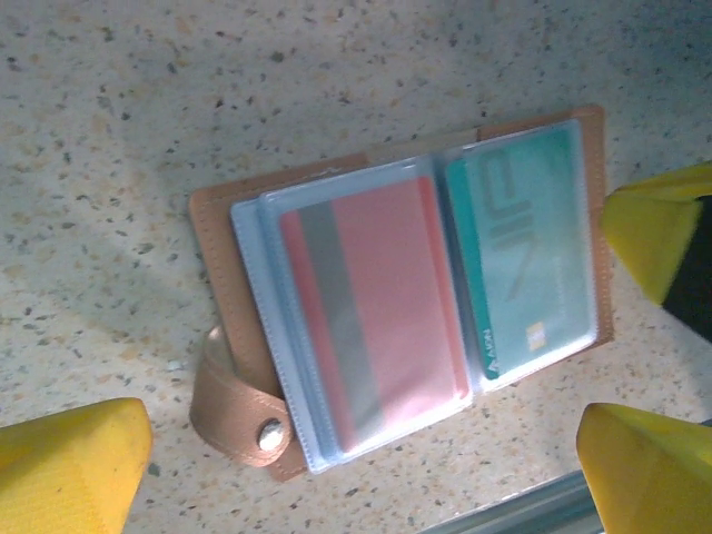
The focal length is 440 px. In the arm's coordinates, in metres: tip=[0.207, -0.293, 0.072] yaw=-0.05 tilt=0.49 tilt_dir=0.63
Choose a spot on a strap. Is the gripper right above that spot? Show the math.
Strap: at (223, 406)
Spot straight below the gripper: (303, 350)
Gap right in the picture ≈ -0.025 m
Gap up in the picture ≈ -0.011 m
Picture right, in the arm's axes = (cos(yaw), sin(yaw)) = (cos(-0.05), sin(-0.05)) = (0.999, -0.050)
Picture up, in the arm's axes = (-sin(yaw), cos(yaw)) = (0.050, 0.999)
Move = gap right * picture right + gap up * picture up = -0.025 * (0.999, -0.050) + (-0.011) * (0.050, 0.999) = (-0.026, -0.010) m
New position = tip + move = (0.207, -0.293) + (-0.026, -0.010) = (0.181, -0.303) m
Length of the move = sqrt((-0.026)^2 + (-0.010)^2) = 0.028 m
Lined up (within 0.02 m)? 0.028 >= 0.02, so no
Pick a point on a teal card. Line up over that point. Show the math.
Teal card: at (523, 261)
Spot straight below the gripper: (303, 350)
Gap right in the picture ≈ 0.087 m
Gap up in the picture ≈ 0.023 m
Picture right, in the arm's axes = (cos(yaw), sin(yaw)) = (cos(-0.05), sin(-0.05)) = (0.999, -0.050)
Picture up, in the arm's axes = (-sin(yaw), cos(yaw)) = (0.050, 0.999)
Move = gap right * picture right + gap up * picture up = 0.087 * (0.999, -0.050) + 0.023 * (0.050, 0.999) = (0.088, 0.019) m
New position = tip + move = (0.207, -0.293) + (0.088, 0.019) = (0.295, -0.274) m
Length of the move = sqrt(0.088^2 + 0.019^2) = 0.090 m
Lined up already (within 0.02 m)? 0.090 >= 0.02, so no
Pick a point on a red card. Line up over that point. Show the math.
Red card: at (378, 306)
Spot straight below the gripper: (303, 350)
Gap right in the picture ≈ 0.026 m
Gap up in the picture ≈ 0.012 m
Picture right, in the arm's axes = (cos(yaw), sin(yaw)) = (cos(-0.05), sin(-0.05)) = (0.999, -0.050)
Picture up, in the arm's axes = (-sin(yaw), cos(yaw)) = (0.050, 0.999)
Move = gap right * picture right + gap up * picture up = 0.026 * (0.999, -0.050) + 0.012 * (0.050, 0.999) = (0.027, 0.011) m
New position = tip + move = (0.207, -0.293) + (0.027, 0.011) = (0.234, -0.282) m
Length of the move = sqrt(0.027^2 + 0.011^2) = 0.029 m
Lined up already (within 0.02 m)? 0.029 >= 0.02, so no
